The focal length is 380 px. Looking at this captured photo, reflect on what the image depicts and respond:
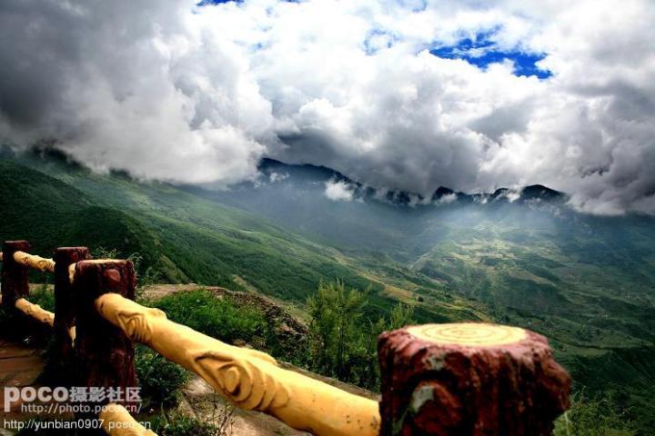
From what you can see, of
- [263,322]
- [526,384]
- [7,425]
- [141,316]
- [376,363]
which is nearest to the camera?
[526,384]

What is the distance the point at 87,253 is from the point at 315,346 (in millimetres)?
9140

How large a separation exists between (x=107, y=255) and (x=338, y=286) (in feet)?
31.3

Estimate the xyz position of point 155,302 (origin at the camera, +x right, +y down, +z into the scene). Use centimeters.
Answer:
(-432, 211, 958)

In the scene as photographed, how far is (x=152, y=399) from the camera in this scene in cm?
538

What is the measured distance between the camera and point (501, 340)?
1.38 m

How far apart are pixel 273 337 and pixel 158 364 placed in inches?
251

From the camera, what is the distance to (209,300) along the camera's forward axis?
35.1 ft

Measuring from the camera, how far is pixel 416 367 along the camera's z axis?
1288mm

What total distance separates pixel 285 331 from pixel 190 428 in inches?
323

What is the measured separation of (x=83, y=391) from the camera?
10.8 feet

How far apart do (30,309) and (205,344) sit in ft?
21.9

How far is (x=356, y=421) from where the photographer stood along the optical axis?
5.16 ft

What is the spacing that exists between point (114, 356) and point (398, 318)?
14.2 meters

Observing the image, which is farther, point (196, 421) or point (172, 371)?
point (172, 371)

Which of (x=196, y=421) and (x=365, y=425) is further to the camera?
(x=196, y=421)

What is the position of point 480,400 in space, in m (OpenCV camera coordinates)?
(0.49, 0.59, 1.23)

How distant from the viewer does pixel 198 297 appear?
416 inches

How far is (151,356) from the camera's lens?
18.7 ft

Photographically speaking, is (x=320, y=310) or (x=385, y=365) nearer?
(x=385, y=365)

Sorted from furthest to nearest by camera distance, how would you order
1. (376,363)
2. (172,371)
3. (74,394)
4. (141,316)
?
(376,363), (172,371), (74,394), (141,316)

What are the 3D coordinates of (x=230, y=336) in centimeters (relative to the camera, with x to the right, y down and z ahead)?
(-242, 297, 956)

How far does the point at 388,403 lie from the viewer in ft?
4.56
